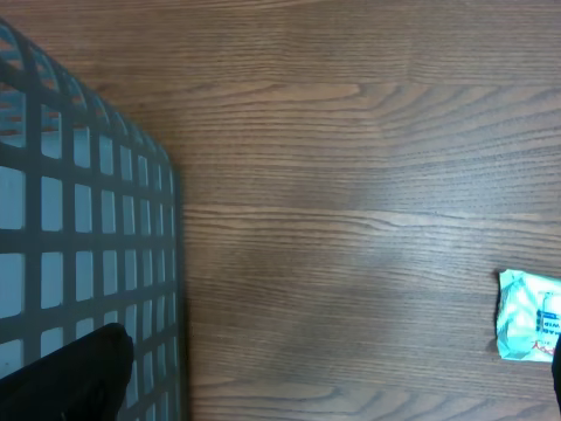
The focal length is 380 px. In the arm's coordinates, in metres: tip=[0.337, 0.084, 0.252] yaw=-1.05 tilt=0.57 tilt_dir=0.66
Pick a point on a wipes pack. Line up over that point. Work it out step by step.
Wipes pack: pixel (546, 302)
Where the gripper would land: (354, 278)
Offset right in the picture ~ 0.158 m
Offset up in the picture ~ -0.017 m
Picture right, in the arm's axes = (cos(yaw), sin(yaw)) = (cos(-1.05), sin(-1.05)) = (0.498, -0.867)
Picture up, in the arm's axes = (-sin(yaw), cos(yaw)) = (0.867, 0.498)
Move = offset right * picture right + offset up * picture up = 0.158 * (0.498, -0.867) + (-0.017) * (0.867, 0.498) = (0.064, -0.145) m
Goal = tip + move = (0.337, 0.084) + (0.064, -0.145) = (0.401, -0.061) m
Distance to move = sqrt(0.064**2 + (-0.145)**2) = 0.158 m
Lined up before moving (within 0.02 m)? 0.158 >= 0.02, so no
